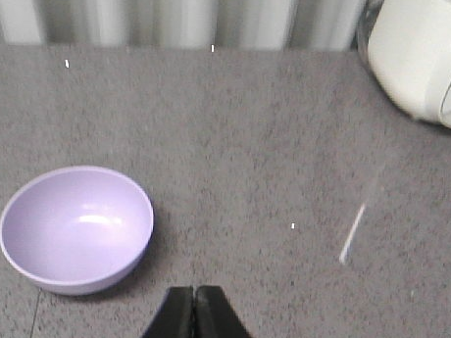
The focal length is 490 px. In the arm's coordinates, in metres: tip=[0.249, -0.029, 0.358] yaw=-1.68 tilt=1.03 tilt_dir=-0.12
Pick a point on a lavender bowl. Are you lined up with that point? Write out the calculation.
Lavender bowl: at (75, 230)
Spot straight below the gripper: below the image
Offset right in the image ≈ -0.105 m
Offset up in the image ≈ 0.220 m
Image right, in the arm's axes = (cos(yaw), sin(yaw)) = (cos(-1.68), sin(-1.68)) = (-0.109, -0.994)
Image up, in the arm's axes = (-sin(yaw), cos(yaw)) = (0.994, -0.109)
Move = offset right * image right + offset up * image up = -0.105 * (-0.109, -0.994) + 0.220 * (0.994, -0.109) = (0.230, 0.080) m
Target = tip + move = (0.249, -0.029) + (0.230, 0.080) = (0.479, 0.051) m
Distance to move = sqrt(0.230^2 + 0.080^2) = 0.244 m
Lined up (within 0.02 m)? 0.244 >= 0.02, so no
